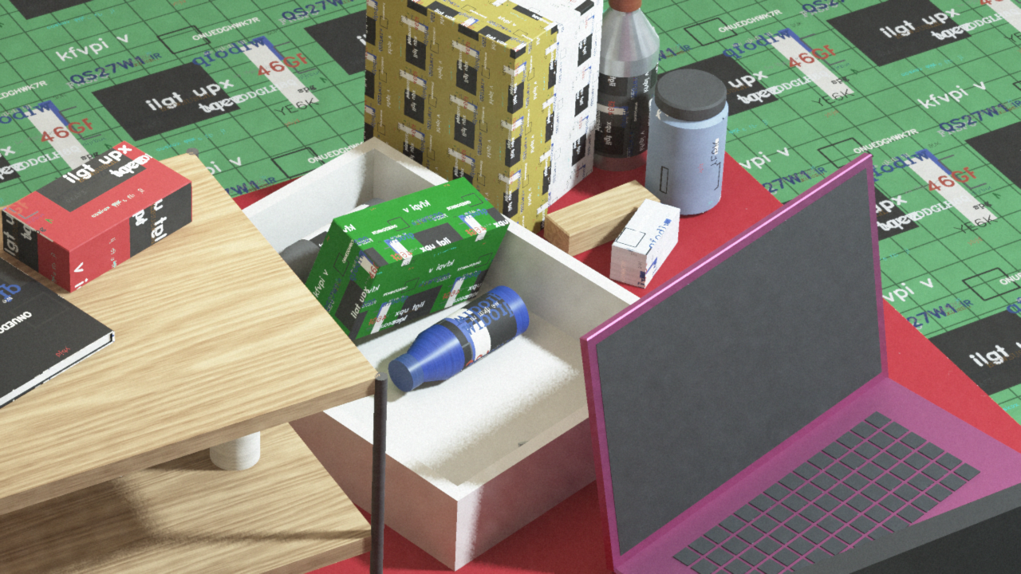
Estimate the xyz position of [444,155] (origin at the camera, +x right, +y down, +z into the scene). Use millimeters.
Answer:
(-58, -117, 3619)

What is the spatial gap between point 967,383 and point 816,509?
0.773 ft

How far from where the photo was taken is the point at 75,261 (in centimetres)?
303.2

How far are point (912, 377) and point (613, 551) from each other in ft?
1.242

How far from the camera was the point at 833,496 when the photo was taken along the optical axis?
3370 mm

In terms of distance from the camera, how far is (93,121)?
212.26 inches

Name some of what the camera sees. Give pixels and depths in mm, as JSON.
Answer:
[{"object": "laptop", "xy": [770, 405], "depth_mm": 3382}]

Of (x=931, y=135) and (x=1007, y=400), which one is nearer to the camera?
(x=1007, y=400)

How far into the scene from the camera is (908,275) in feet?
17.041

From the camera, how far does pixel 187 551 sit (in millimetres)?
3051

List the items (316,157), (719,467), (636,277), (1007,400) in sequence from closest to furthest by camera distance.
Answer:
(719,467) → (636,277) → (1007,400) → (316,157)

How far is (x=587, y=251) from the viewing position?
3641 mm

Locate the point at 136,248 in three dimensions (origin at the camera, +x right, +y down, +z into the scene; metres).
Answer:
(-0.282, -0.029, 3.082)

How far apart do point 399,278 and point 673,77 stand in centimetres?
35.7

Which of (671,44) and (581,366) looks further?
(671,44)

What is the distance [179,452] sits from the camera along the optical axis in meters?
2.921

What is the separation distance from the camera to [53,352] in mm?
2972

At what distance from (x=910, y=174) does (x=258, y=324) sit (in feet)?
8.056
